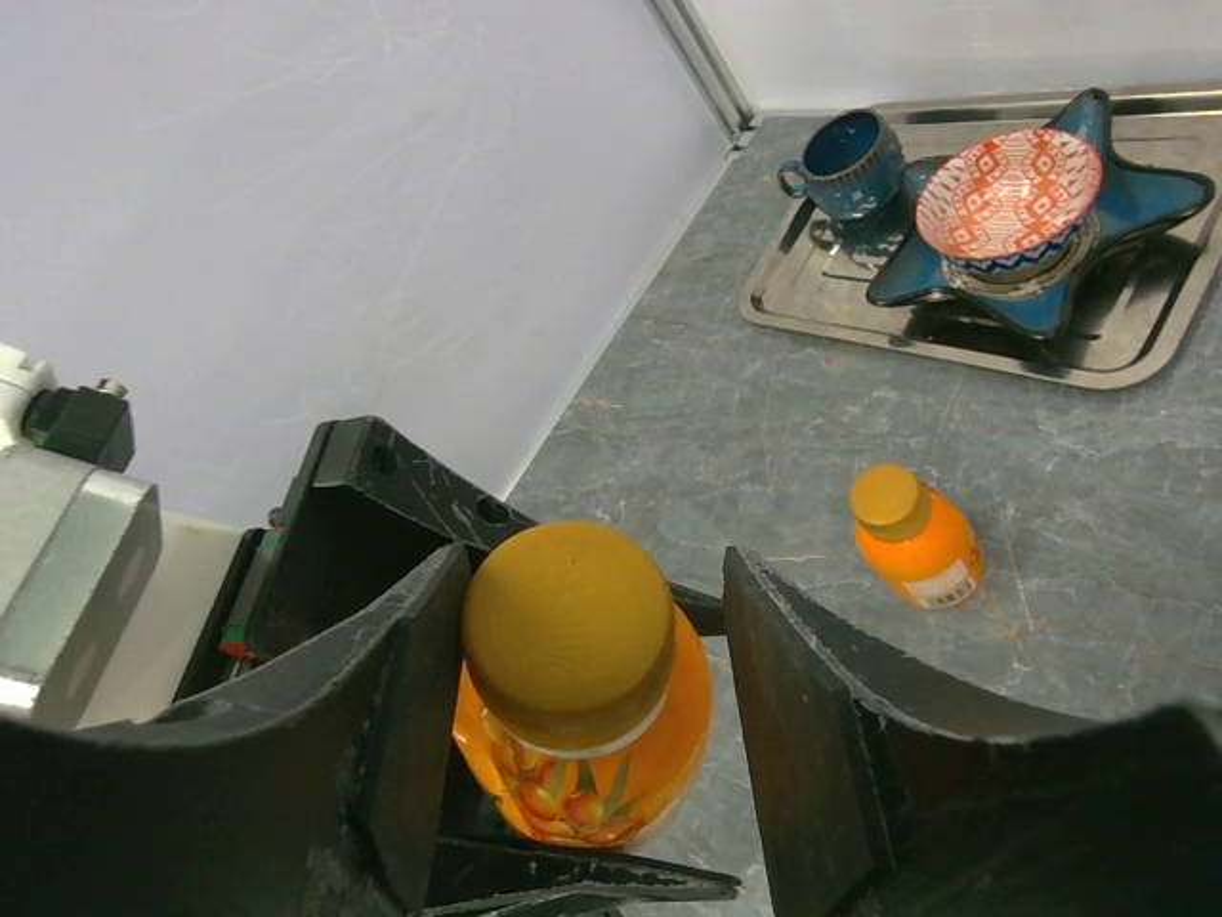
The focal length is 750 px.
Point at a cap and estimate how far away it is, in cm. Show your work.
Pixel: (569, 606)
Opposite edges: (568, 522), (568, 751)
Size in pixels = 751 - 522 = 229 px
True size ≈ 4.2 cm
Distance = focal length · true size / size in pixels = 750 · 4.2 / 229 = 13.8 cm
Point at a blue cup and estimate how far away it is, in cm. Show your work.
Pixel: (850, 167)
Opposite edges: (814, 134), (881, 205)
Size in pixels = √((881 - 814)² + (205 - 134)²) = 98 px
True size ≈ 9.0 cm
Distance = focal length · true size / size in pixels = 750 · 9.0 / 98 = 68.9 cm
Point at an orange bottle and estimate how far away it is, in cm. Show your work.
Pixel: (919, 543)
Opposite edges: (878, 573), (948, 502)
Size in pixels = √((948 - 878)² + (573 - 502)²) = 100 px
True size ≈ 5.7 cm
Distance = focal length · true size / size in pixels = 750 · 5.7 / 100 = 42.8 cm
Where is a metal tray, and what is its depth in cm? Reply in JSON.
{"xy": [1138, 300], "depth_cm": 50.0}
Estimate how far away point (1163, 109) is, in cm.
55.5
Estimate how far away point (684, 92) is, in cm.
84.7
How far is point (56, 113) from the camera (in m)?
0.522
